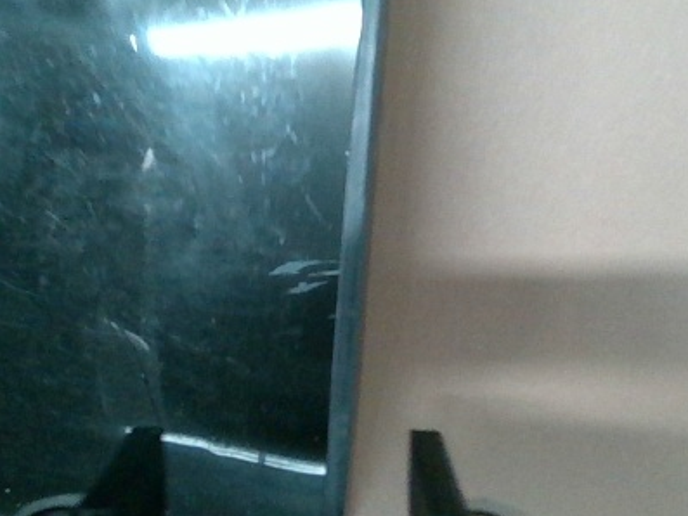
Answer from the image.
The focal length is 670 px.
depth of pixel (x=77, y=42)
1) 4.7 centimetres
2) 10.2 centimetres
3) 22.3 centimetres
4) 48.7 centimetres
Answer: 3)
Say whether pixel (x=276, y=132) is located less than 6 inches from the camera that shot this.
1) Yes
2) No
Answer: 2)
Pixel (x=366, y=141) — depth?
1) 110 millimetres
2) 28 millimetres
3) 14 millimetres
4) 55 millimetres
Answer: 1)
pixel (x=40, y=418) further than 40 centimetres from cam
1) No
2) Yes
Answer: 1)
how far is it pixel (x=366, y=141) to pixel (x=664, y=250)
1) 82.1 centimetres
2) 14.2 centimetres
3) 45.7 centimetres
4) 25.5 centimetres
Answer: 2)
